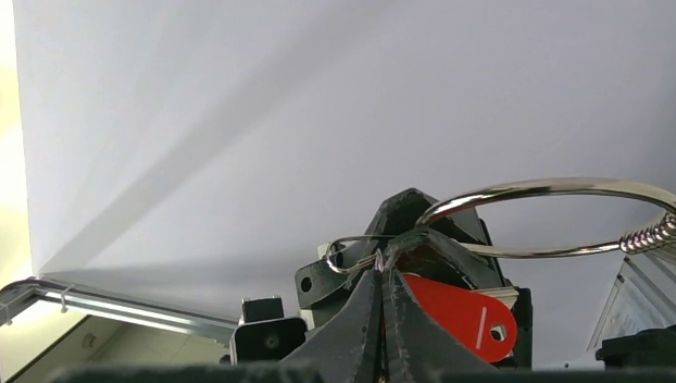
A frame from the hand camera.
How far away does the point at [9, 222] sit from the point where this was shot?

83.8in from the camera.

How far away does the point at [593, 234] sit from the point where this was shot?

25.4in from the camera.

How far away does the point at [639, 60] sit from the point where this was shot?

22.2in from the camera.

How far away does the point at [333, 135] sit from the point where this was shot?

26.3in from the camera.

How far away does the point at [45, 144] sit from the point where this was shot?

29.3in from the camera.

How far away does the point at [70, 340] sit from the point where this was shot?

117.6in from the camera.

